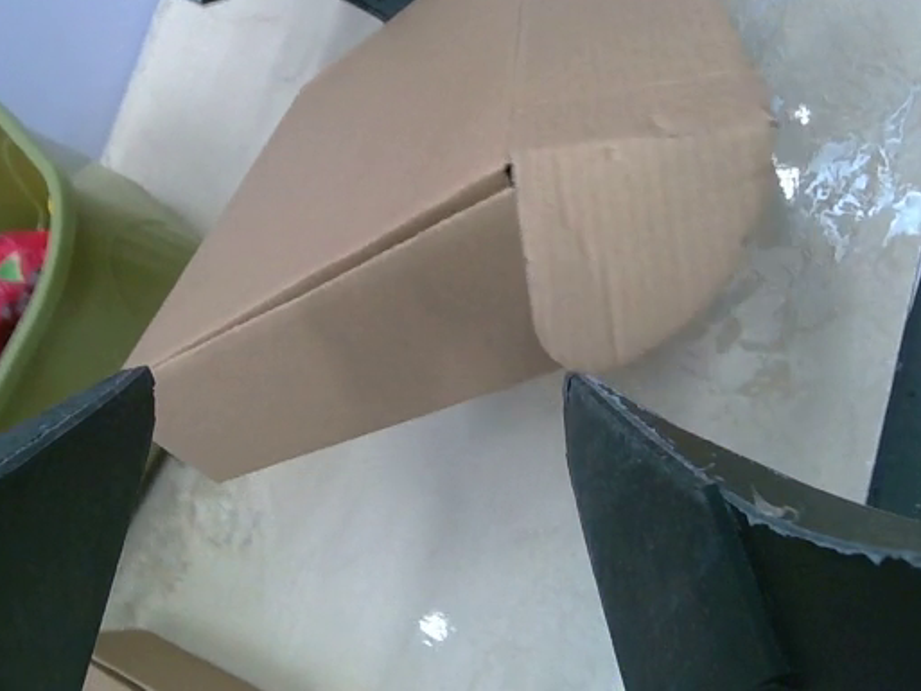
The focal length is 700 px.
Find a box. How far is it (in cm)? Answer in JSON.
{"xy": [523, 183], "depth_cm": 16.2}
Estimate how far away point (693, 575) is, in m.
0.085
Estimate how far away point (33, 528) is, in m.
0.096
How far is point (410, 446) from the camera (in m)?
0.420
